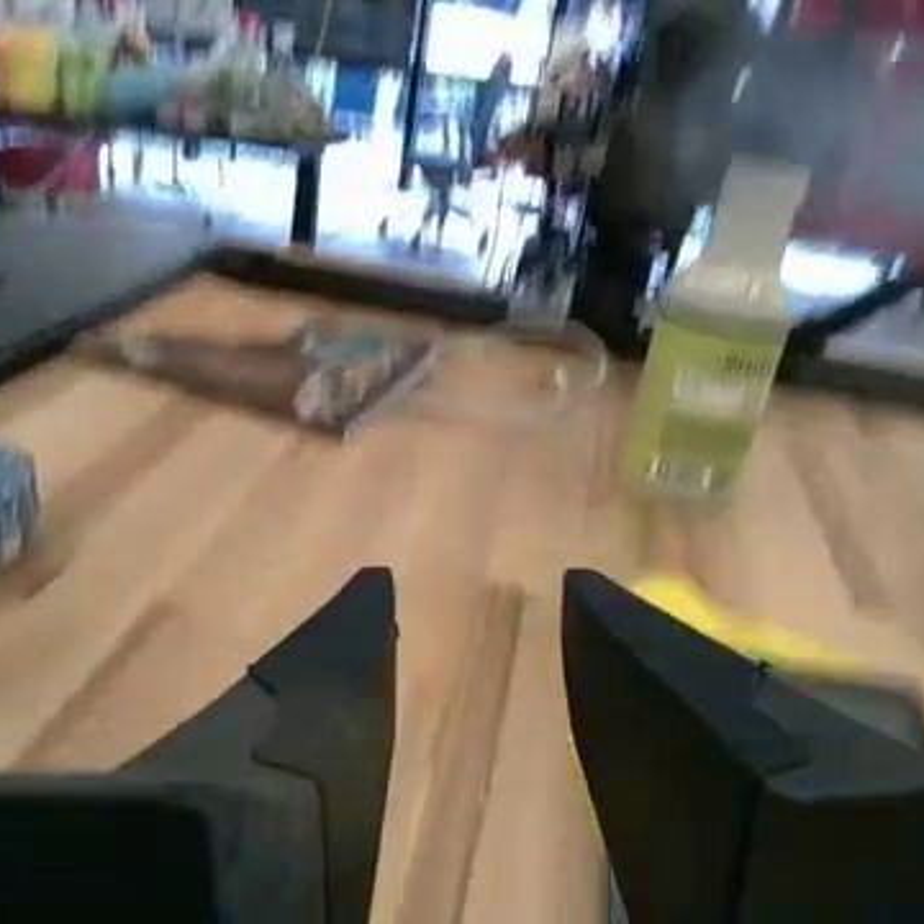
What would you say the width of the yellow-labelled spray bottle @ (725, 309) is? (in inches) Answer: approx. 2.6 inches
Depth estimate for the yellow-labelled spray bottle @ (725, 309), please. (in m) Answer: approx. 0.432 metres
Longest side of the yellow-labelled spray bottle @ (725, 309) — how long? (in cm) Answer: approx. 19.0 centimetres
